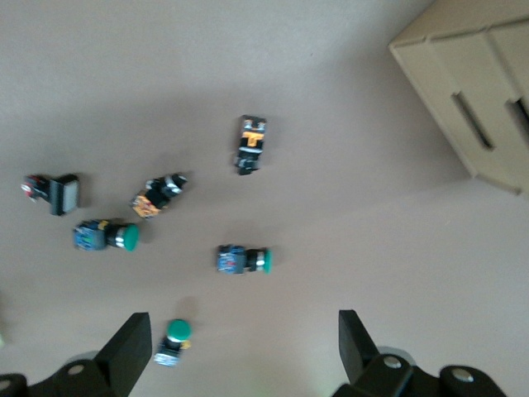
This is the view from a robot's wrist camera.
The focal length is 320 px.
Is the gripper going to be short of the push-buttons at <241, 259> even after moving 40 centimeters in the direction it points?
No.

does the gripper's pointing line pass within 2.8 centimeters of the push-buttons at <241, 259>
No.

